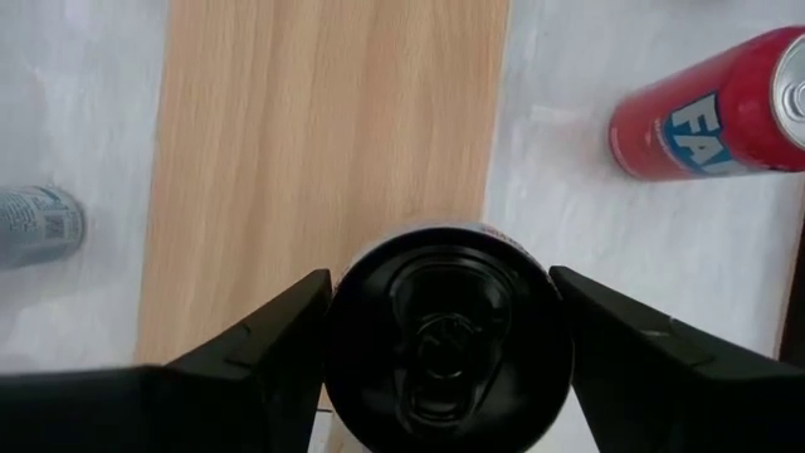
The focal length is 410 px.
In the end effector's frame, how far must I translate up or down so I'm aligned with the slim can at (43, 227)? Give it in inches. down: 1.3
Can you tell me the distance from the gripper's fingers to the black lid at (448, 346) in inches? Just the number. 1.0
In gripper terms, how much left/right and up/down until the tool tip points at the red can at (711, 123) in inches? right: 5.4; up: 1.3
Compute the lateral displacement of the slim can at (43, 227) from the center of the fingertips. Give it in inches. left: 9.1
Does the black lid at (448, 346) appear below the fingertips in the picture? Yes
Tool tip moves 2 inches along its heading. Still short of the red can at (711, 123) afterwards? Yes
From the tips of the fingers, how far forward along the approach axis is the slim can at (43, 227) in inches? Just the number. 5.3
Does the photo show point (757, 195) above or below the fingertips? Above
